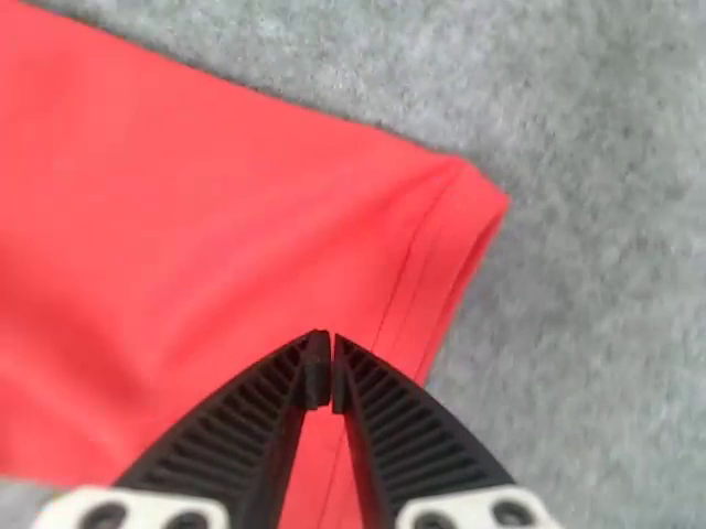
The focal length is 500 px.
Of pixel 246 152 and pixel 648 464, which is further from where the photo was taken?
pixel 648 464

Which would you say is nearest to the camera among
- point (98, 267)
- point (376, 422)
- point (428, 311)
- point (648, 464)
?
point (376, 422)

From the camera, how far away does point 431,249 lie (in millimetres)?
167

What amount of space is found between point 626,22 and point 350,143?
100mm

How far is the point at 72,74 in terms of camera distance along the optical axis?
140mm

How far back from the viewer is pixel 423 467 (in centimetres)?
8.5

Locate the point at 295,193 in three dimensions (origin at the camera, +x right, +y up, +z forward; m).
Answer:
(-0.022, 0.022, 0.155)

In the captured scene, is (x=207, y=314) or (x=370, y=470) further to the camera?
(x=207, y=314)

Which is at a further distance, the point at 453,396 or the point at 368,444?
the point at 453,396

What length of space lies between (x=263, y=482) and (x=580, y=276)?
0.463 ft

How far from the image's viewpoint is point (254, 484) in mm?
80

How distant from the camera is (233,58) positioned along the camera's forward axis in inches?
5.76

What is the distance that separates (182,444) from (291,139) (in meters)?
0.10

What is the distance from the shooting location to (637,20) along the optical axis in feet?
0.54

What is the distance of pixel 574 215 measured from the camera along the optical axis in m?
0.18

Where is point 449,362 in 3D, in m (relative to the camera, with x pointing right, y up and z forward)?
(0.031, -0.035, 0.181)

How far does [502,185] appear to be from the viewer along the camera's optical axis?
16.9cm

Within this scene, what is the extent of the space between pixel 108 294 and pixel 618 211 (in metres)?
0.17

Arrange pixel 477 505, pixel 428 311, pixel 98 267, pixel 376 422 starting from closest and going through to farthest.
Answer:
pixel 477 505, pixel 376 422, pixel 98 267, pixel 428 311

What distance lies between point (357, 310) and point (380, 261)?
0.02 metres

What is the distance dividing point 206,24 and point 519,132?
0.10 metres

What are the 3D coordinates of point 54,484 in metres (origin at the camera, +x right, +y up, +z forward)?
(-0.104, -0.074, 0.167)

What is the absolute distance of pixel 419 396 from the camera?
10.4 cm
